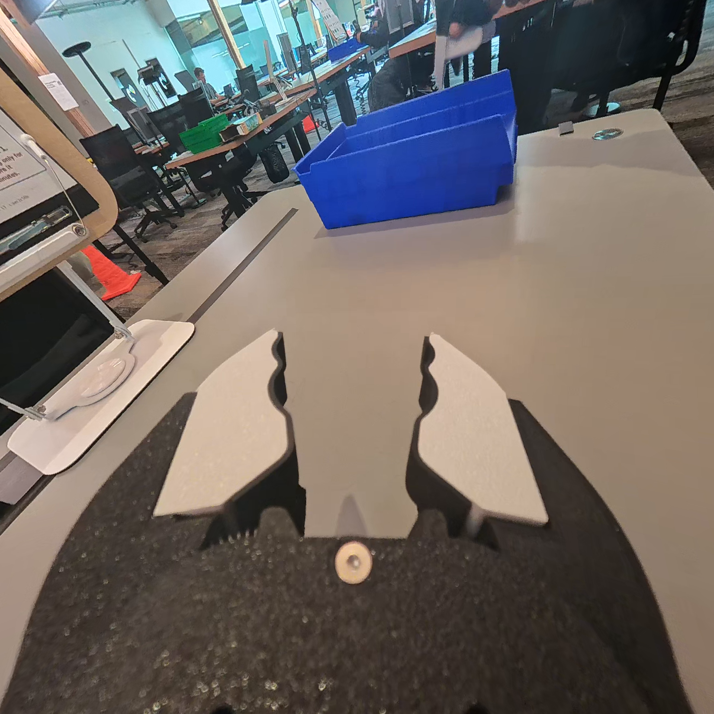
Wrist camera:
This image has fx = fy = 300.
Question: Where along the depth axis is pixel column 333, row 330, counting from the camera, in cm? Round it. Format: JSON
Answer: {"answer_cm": 33}

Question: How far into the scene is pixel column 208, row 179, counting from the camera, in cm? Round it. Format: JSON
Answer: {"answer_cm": 267}

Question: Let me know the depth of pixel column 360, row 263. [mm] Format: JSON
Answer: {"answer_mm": 407}

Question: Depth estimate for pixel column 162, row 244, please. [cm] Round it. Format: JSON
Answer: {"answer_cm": 345}

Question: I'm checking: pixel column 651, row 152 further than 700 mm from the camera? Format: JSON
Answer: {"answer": false}

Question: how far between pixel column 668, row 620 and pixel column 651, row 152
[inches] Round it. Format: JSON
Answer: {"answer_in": 19}

